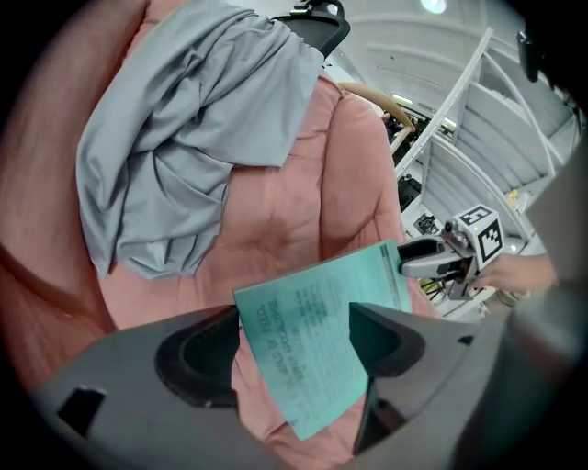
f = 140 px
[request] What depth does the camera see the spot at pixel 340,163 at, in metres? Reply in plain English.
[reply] In this image, the depth of the spot at pixel 340,163 is roughly 0.256 metres.
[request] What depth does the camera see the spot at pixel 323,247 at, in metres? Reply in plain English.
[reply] The spot at pixel 323,247 lies at roughly 0.295 metres from the camera.
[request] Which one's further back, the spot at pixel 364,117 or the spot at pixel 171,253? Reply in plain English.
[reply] From the camera's viewpoint, the farther of the spot at pixel 364,117 and the spot at pixel 171,253 is the spot at pixel 364,117.
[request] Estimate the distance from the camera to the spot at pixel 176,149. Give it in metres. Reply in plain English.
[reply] The distance between the camera and the spot at pixel 176,149 comes out to 0.088 metres.
